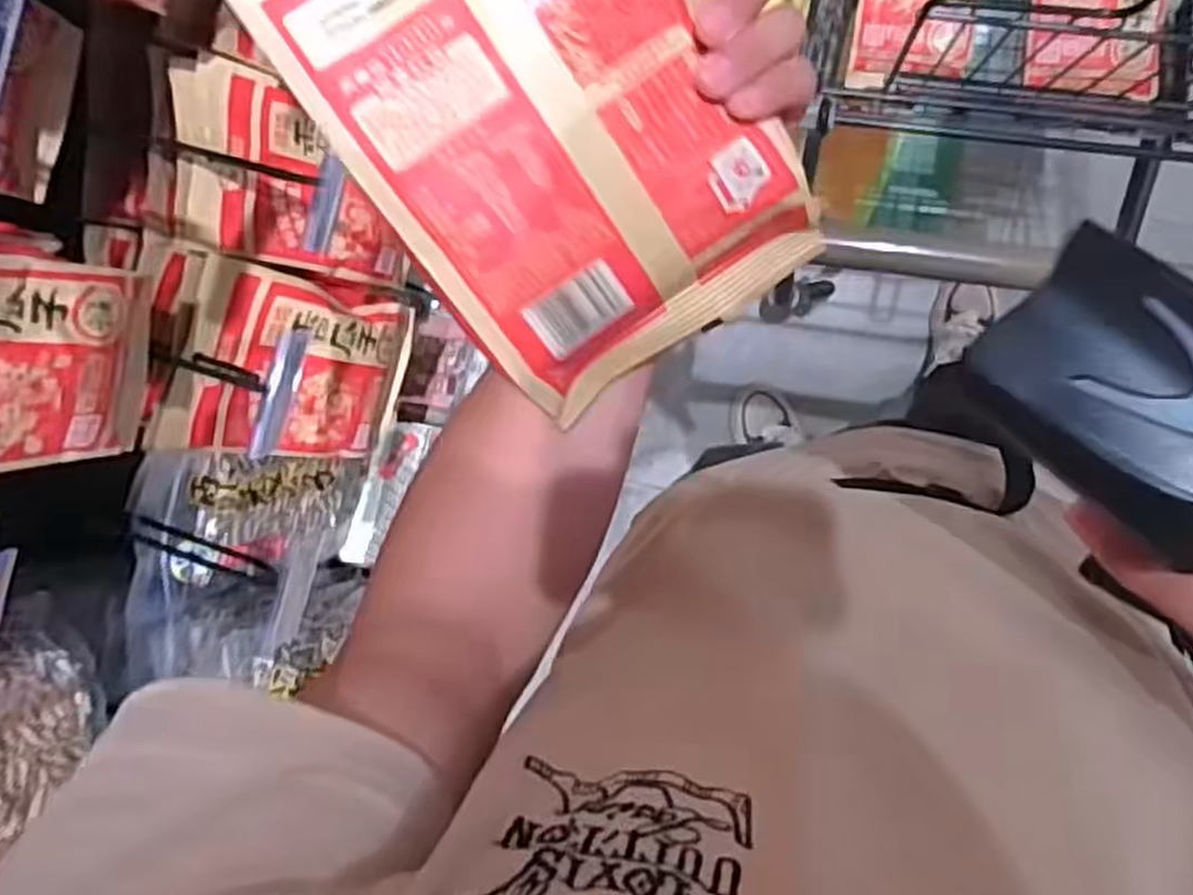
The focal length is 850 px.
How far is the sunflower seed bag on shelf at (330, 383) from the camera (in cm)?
79.3
